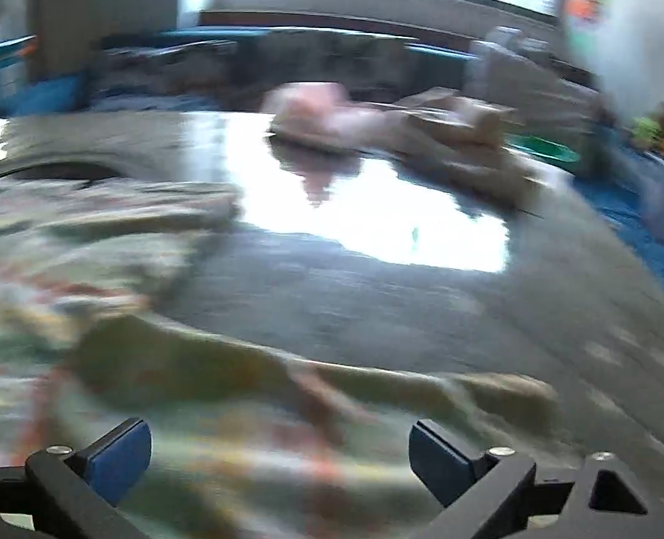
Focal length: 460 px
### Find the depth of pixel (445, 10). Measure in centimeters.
~234.9 cm

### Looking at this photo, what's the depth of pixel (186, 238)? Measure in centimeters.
~31.0 cm

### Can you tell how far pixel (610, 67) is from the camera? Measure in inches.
~76.2 in

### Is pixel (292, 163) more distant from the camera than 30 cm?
yes

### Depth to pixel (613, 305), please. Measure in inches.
~12.6 in

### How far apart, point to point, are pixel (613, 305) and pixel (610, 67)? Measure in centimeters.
~231.2 cm

